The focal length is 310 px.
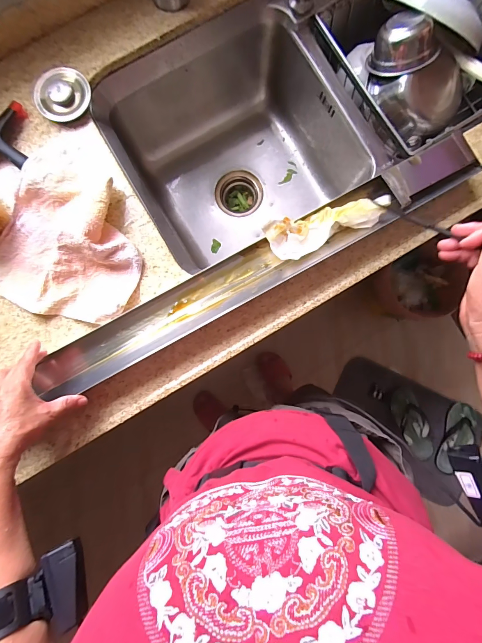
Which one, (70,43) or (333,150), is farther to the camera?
(333,150)

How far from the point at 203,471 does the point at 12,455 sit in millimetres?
211

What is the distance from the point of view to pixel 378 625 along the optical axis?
0.132 meters

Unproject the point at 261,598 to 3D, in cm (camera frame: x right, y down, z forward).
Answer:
(1.0, 13.3, 15.0)

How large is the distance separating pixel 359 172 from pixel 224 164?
1.016 ft

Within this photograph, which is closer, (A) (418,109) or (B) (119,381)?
(B) (119,381)

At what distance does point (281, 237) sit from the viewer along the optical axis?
432 millimetres

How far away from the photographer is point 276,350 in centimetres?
117.0

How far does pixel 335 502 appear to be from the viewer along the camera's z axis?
0.615ft

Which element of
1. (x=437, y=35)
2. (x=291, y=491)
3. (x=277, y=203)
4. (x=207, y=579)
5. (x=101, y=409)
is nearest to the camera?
(x=207, y=579)

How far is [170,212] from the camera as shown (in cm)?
67.3

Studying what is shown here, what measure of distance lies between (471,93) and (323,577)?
2.803 feet

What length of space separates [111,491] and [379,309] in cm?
127.2

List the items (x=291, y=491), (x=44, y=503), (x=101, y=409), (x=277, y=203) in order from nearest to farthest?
(x=291, y=491)
(x=101, y=409)
(x=277, y=203)
(x=44, y=503)

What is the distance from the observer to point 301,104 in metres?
0.628

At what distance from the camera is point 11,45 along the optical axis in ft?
1.548

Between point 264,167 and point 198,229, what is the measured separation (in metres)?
0.210

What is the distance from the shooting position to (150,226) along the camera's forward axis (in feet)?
1.571

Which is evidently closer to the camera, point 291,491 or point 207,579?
point 207,579

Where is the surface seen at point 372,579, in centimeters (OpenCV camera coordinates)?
(6.1, 12.0, 14.5)

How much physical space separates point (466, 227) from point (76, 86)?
56.5 cm

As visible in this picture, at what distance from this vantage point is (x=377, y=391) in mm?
1194

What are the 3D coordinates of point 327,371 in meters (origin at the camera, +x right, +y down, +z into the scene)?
(0.326, 0.187, 1.169)
